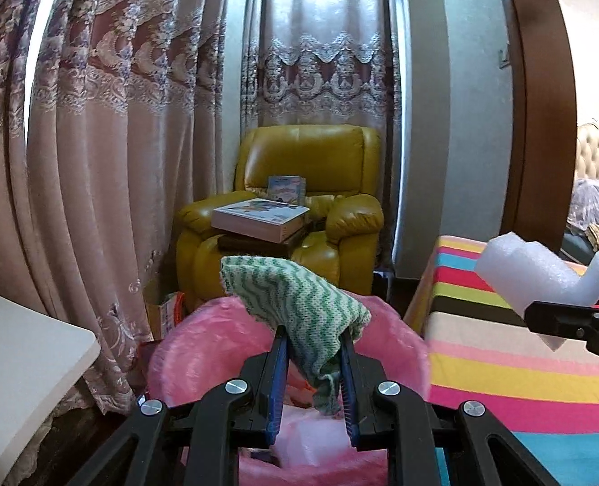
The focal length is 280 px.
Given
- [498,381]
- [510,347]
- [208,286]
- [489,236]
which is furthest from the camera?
[208,286]

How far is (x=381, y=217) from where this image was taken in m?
1.017

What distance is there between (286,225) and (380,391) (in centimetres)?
96.8

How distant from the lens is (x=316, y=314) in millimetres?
111

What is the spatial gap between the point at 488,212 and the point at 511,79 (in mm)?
515

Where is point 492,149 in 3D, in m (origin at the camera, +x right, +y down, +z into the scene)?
(0.712, -0.373, 0.819)

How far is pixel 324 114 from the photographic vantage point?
1704 millimetres

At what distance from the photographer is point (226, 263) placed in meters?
0.128

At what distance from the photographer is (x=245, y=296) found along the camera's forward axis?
124 mm

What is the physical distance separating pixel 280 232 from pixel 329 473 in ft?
2.882

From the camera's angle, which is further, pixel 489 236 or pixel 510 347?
pixel 489 236

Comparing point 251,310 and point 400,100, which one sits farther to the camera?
point 400,100

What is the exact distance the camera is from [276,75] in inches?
65.30

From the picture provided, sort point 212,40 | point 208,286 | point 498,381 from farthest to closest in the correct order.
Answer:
1. point 212,40
2. point 208,286
3. point 498,381

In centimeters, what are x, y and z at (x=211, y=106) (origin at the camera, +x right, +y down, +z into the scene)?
(-47.1, -73.1, 130.2)

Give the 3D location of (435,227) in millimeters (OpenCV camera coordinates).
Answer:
(825, -105, 1552)

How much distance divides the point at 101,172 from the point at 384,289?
1.716m

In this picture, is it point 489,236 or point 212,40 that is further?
point 212,40

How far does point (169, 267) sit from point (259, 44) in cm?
158.4

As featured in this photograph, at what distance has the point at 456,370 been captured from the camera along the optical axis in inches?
9.08

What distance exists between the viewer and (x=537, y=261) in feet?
0.396

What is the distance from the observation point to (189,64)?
109.2cm

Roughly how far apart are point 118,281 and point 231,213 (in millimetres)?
503
